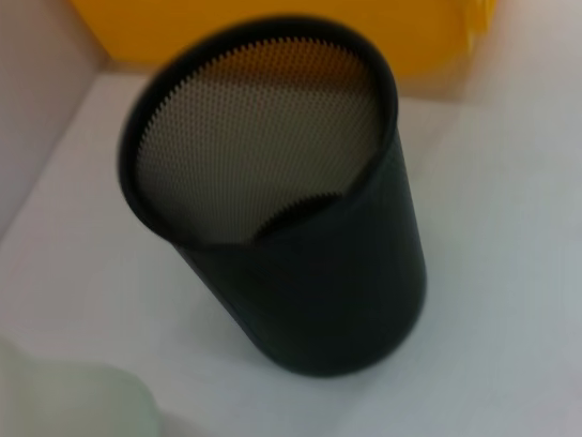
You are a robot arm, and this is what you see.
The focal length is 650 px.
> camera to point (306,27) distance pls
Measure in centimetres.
20.2
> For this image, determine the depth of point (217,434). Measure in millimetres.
250
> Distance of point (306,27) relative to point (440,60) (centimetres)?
10.7
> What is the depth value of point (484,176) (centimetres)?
27.9
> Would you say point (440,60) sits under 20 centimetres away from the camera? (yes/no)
no
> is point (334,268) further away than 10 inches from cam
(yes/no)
no
